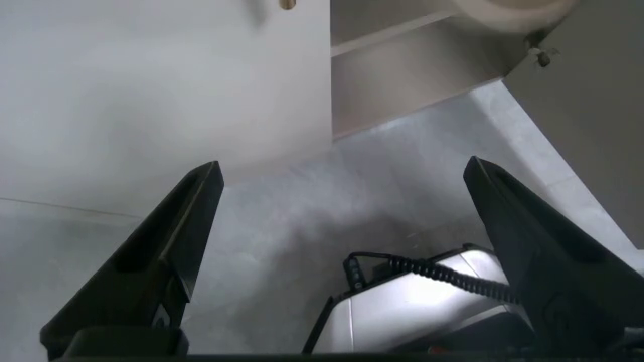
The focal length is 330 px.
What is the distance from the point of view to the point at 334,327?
482 mm

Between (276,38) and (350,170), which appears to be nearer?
(276,38)

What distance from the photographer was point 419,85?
2.046 feet

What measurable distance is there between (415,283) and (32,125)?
0.470 meters

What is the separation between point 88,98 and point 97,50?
5.5 centimetres

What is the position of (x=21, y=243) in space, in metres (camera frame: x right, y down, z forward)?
(-0.392, 0.078, 0.429)

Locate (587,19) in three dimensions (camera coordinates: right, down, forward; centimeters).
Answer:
(35.6, -21.9, 42.8)

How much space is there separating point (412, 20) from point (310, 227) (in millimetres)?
468

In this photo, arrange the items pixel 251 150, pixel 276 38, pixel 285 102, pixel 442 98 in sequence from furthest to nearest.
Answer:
pixel 442 98, pixel 251 150, pixel 285 102, pixel 276 38

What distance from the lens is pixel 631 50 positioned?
403 mm

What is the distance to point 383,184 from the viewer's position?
72.2 cm

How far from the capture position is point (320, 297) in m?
0.688

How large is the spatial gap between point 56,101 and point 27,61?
46mm

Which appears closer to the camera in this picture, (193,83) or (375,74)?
(193,83)

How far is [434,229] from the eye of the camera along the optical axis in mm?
701

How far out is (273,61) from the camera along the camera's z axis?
0.975 ft

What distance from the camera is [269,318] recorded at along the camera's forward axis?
0.683m

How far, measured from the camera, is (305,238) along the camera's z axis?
70.9cm

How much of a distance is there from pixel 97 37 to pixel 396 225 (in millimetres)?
616

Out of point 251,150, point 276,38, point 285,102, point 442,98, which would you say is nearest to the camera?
point 276,38

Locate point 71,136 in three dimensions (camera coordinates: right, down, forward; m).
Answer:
(-0.217, -0.043, 0.286)

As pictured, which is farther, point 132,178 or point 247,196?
point 247,196

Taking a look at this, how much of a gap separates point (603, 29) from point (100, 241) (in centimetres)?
80.0
